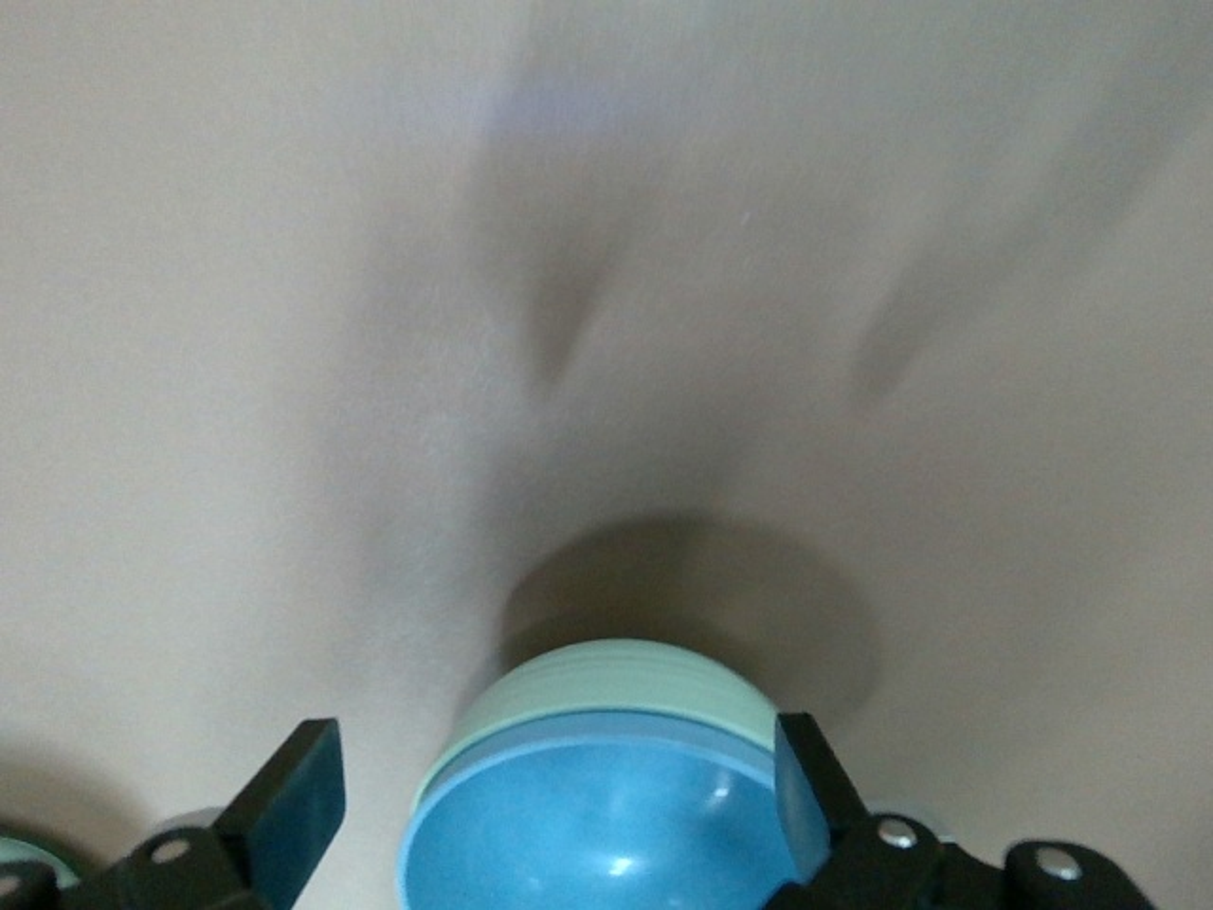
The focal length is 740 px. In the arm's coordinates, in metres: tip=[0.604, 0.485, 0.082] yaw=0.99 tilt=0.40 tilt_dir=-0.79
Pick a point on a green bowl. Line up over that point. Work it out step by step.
Green bowl: at (616, 692)
Going straight down, the gripper lands at: (598, 514)
Error right in the image ~ 0.010 m
Error up in the image ~ -0.021 m
Image right, in the arm's axes = (cos(yaw), sin(yaw)) = (cos(0.99), sin(0.99)) = (0.549, 0.836)
Image up, in the arm's axes = (-sin(yaw), cos(yaw)) = (-0.836, 0.549)
Move = error right * image right + error up * image up = 0.010 * (0.549, 0.836) + (-0.021) * (-0.836, 0.549) = (0.023, -0.003) m
Target = tip + move = (0.604, 0.485) + (0.023, -0.003) = (0.627, 0.482) m
Length of the move = sqrt(0.023**2 + (-0.003)**2) = 0.023 m
Lined up before moving (within 0.02 m)? 0.023 >= 0.02, so no
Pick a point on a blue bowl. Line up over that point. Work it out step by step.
Blue bowl: at (607, 835)
Going straight down, the gripper lands at: (598, 514)
Error right in the image ~ 0.005 m
Error up in the image ~ -0.117 m
Image right, in the arm's axes = (cos(yaw), sin(yaw)) = (cos(0.99), sin(0.99)) = (0.549, 0.836)
Image up, in the arm's axes = (-sin(yaw), cos(yaw)) = (-0.836, 0.549)
Move = error right * image right + error up * image up = 0.005 * (0.549, 0.836) + (-0.117) * (-0.836, 0.549) = (0.101, -0.060) m
Target = tip + move = (0.604, 0.485) + (0.101, -0.060) = (0.705, 0.425) m
Length of the move = sqrt(0.101**2 + (-0.060)**2) = 0.117 m
Lined up before moving (within 0.02 m)? 0.117 >= 0.02, so no
